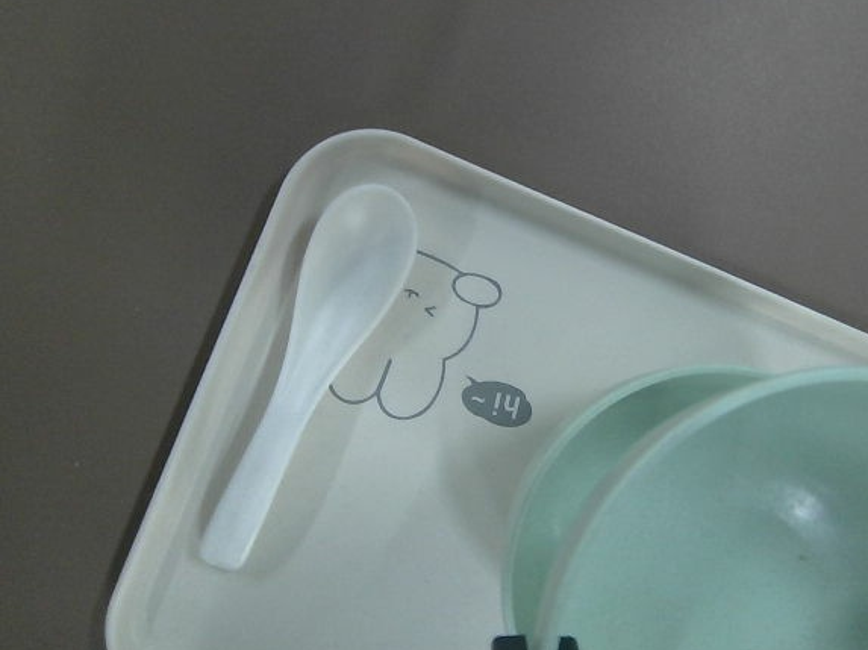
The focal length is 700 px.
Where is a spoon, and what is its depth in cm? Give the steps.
Position in the image: (361, 247)
Edge pixels: (225, 568), (387, 188)
Size in the image = √((387 − 225)² + (568 − 188)²) = 413 px
Physical size ≈ 14.5 cm
Depth = focal length × physical size ÷ size in the image = 700 × 14.5 ÷ 413 = 24.6 cm
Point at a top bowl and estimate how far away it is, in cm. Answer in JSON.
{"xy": [789, 520], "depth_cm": 19.5}
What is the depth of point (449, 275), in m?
0.268
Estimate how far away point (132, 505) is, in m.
0.253
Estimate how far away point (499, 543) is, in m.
0.274
